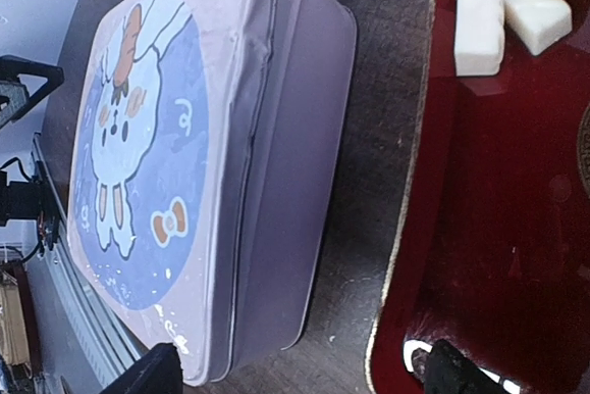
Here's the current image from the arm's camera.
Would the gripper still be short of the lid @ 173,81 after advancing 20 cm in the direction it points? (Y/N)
N
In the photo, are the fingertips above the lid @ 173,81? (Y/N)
N.
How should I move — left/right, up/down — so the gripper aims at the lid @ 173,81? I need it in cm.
Lining the jaws up with the lid @ 173,81 requires a translation of 4.9 cm to the left and 7.1 cm up.
